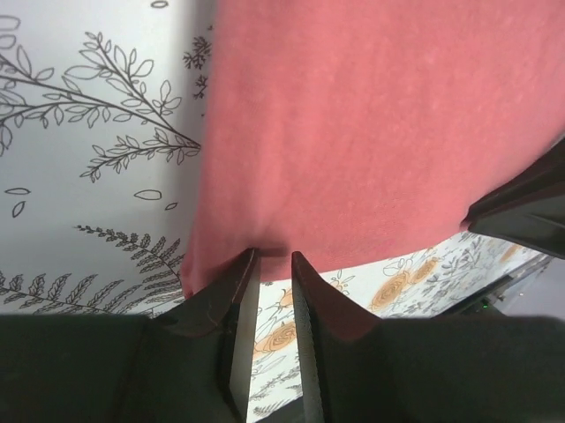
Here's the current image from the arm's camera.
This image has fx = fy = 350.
[request] What's the camera depth reading for the spot at x=369, y=218 (centimeters)? Tell me briefly.
[reply] The spot at x=369, y=218 is at a depth of 18.1cm.
[request] Is the spot at x=178, y=31 nearer to the camera than the spot at x=334, y=216, or the other way round? Use a full sentence.
[reply] Between the spot at x=334, y=216 and the spot at x=178, y=31, the lens is nearest to the spot at x=178, y=31.
[request] How much is the distance from the spot at x=275, y=285 to the spot at x=149, y=125 (centimeters)? Use a full sentence.
[reply] In the real scene, the spot at x=275, y=285 and the spot at x=149, y=125 are separated by 10.9cm, point to point.
[request] Calculate the distance from the spot at x=178, y=31 to the spot at x=268, y=228. I need it in centimeters. Use a full sentence.
[reply] The distance of the spot at x=178, y=31 from the spot at x=268, y=228 is about 8.2cm.
[request] The spot at x=149, y=125 and the spot at x=457, y=107: which of them is farther from the lens? Use a full sentence.
[reply] From the camera's viewpoint, the farther of the spot at x=149, y=125 and the spot at x=457, y=107 is the spot at x=457, y=107.
[request] Given the spot at x=275, y=285 and the spot at x=268, y=228, return the one farther from the camera. Use a full sentence.
[reply] Of the spot at x=275, y=285 and the spot at x=268, y=228, the one sitting further away is the spot at x=275, y=285.
